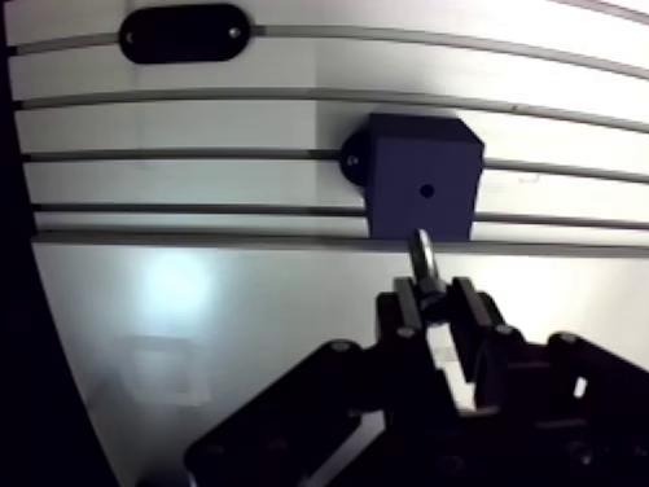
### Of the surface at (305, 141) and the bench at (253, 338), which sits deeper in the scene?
bench at (253, 338)

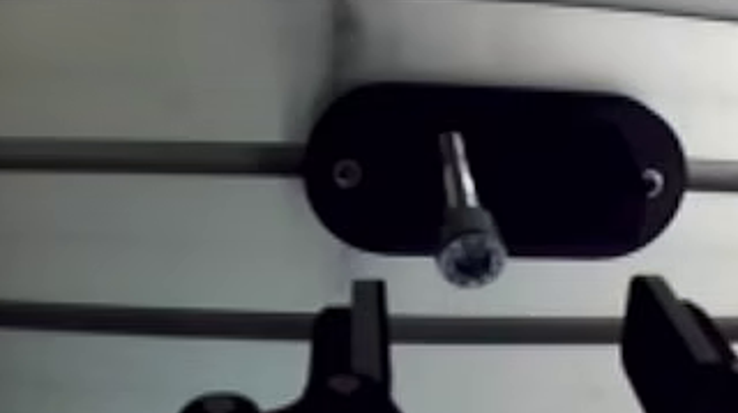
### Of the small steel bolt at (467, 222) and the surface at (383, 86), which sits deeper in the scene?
surface at (383, 86)

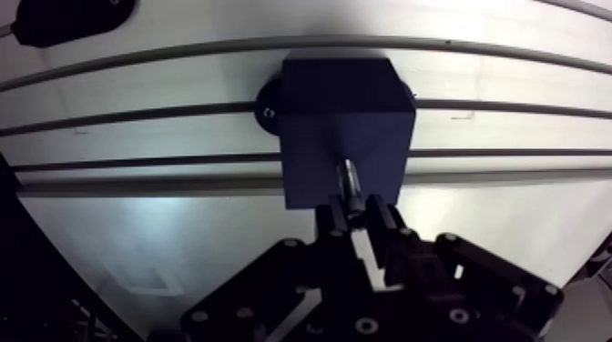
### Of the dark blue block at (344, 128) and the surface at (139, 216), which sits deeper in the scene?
surface at (139, 216)

